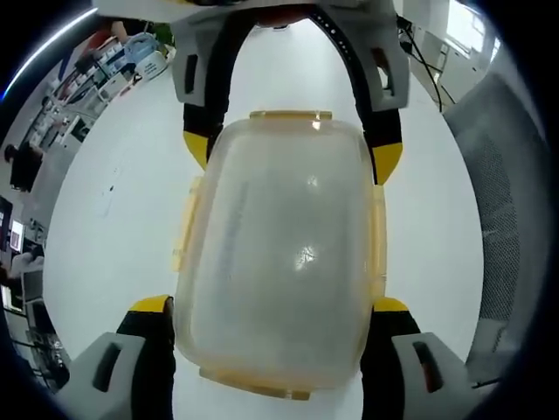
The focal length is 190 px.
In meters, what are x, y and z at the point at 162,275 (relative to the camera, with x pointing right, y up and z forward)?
(-0.124, -0.069, 0.168)

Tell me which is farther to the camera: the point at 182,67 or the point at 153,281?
the point at 153,281

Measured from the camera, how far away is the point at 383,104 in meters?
0.07

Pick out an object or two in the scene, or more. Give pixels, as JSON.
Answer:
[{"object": "white table", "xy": [113, 219]}]

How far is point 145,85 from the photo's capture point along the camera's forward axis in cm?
42.1

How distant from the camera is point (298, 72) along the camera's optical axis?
265 mm

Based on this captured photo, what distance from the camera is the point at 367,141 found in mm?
97

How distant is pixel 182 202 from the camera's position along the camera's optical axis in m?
0.20

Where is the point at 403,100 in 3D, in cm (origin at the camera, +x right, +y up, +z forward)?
(6.8, 6.0, 6.7)

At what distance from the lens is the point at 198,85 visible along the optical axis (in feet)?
0.28

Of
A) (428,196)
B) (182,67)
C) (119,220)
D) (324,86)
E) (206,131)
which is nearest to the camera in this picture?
(182,67)

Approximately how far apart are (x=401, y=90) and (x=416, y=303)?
17.4 cm

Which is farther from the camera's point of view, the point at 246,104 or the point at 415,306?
the point at 246,104

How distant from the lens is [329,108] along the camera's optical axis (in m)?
0.22

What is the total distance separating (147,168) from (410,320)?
0.34 metres

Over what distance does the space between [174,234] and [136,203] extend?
0.10 meters

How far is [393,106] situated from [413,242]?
0.13 metres

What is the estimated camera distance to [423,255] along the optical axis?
0.14 m
